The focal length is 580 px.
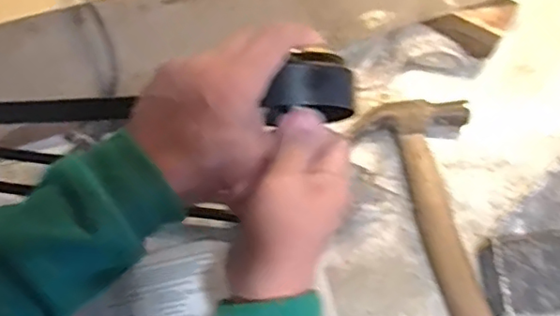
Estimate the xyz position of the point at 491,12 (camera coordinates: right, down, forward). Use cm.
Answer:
(19.1, -13.0, 53.1)

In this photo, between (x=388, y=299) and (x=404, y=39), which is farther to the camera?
(x=404, y=39)

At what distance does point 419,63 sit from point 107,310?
1.125 ft

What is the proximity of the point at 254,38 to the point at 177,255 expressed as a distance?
0.204m

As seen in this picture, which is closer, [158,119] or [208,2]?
[158,119]

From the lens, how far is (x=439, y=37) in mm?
526

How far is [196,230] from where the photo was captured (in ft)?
1.523

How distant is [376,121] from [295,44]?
185mm

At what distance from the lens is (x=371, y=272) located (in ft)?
1.504

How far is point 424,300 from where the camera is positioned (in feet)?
1.465

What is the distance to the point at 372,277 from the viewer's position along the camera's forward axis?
1.498 feet

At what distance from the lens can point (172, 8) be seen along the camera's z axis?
1.724 ft

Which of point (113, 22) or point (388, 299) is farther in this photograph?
point (113, 22)

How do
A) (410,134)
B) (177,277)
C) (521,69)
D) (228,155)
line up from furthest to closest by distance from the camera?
1. (521,69)
2. (410,134)
3. (177,277)
4. (228,155)

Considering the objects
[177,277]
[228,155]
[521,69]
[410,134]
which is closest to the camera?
[228,155]

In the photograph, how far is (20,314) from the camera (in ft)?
0.945

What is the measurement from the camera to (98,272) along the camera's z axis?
31.5 cm

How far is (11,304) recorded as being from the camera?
0.286 meters

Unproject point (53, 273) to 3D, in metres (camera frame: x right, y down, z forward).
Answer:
(-0.112, 0.058, 0.288)

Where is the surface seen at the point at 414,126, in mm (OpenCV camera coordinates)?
(116, -27, 501)

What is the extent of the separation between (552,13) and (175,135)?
0.432 m

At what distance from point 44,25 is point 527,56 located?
1.450 feet

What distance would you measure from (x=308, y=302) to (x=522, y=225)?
245 millimetres
